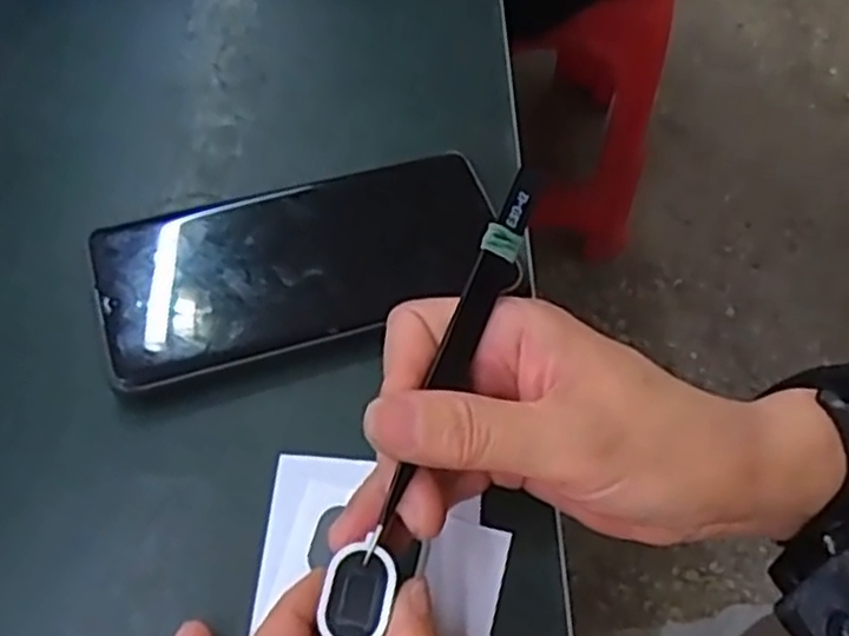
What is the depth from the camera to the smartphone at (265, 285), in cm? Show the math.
Edge pixels: (98, 309), (492, 219)
Physical size parallel to the image plane ~ 16.0 cm
Size in the image = sqrt((492 - 98)**2 + (309 - 219)**2) = 404 px
Focal length ~ 840 px
Distance = focal length * physical size / size in the image = 840 * 16.0 / 404 = 33.3 cm
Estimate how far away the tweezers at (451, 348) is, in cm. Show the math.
Edge pixels: (526, 168), (369, 563)
Physical size parallel to the image plane ~ 13.0 cm
Size in the image = sqrt((526 - 369)**2 + (563 - 168)**2) = 425 px
Distance = focal length * physical size / size in the image = 840 * 13.0 / 425 = 25.7 cm
